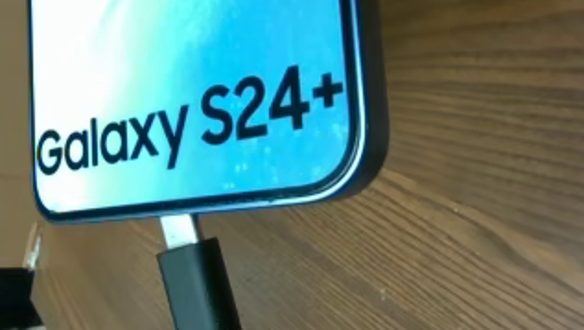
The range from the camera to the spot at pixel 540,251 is 304 millimetres.
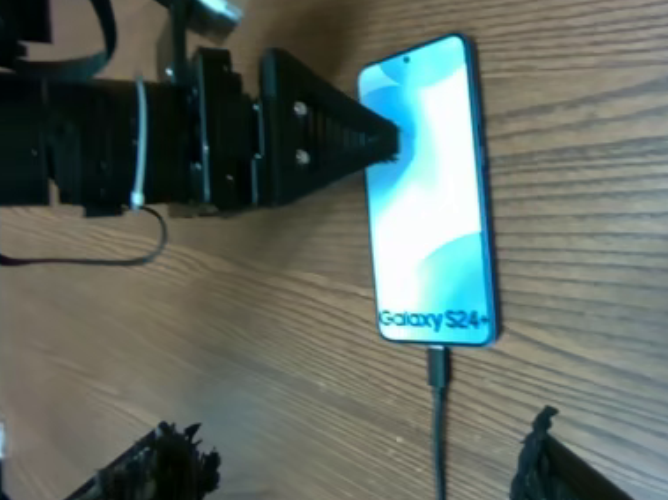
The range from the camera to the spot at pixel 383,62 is 315 millimetres.
